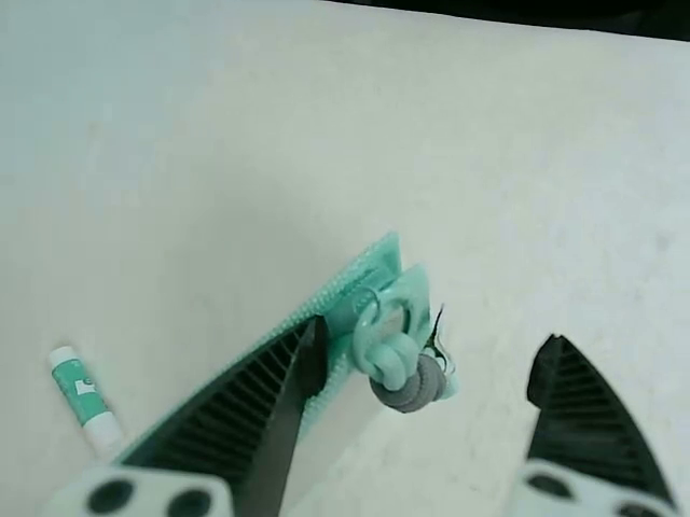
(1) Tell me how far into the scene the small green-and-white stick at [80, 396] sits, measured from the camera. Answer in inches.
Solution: 12.5 in.
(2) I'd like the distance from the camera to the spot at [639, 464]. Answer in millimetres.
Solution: 87 mm.
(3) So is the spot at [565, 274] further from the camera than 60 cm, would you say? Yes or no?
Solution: No.
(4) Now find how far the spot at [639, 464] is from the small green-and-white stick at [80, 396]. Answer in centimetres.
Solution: 33.0 cm.
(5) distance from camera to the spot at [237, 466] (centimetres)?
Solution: 8.2 cm.
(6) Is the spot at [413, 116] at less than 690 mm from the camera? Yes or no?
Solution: Yes.
